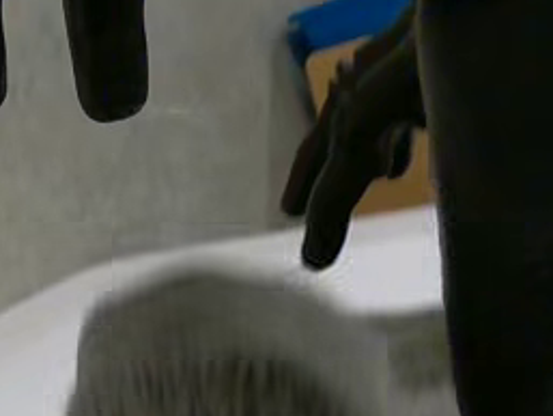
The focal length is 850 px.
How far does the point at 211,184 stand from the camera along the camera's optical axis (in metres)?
1.159

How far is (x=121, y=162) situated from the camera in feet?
3.311

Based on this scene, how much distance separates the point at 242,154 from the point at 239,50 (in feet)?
0.499

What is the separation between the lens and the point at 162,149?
3.538ft

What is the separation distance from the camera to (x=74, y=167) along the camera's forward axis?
3.081 feet

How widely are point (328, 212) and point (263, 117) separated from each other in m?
1.002

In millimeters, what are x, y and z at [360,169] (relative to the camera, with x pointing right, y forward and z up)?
(27, 298, 12)

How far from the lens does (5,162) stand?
85.3 cm

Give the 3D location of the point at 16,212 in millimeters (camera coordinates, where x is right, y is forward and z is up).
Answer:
(-267, 852, -2)

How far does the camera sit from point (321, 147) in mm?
308

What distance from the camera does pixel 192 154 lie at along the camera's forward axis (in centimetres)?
113.1

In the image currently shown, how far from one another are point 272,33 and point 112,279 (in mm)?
617

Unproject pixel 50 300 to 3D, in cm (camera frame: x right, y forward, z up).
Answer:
(-22.2, 81.1, -8.9)

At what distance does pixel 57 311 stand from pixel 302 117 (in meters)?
0.709

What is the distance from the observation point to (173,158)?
109.3 centimetres

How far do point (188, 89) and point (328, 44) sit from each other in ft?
1.099

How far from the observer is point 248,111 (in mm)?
1265

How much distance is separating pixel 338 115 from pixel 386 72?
0.025m
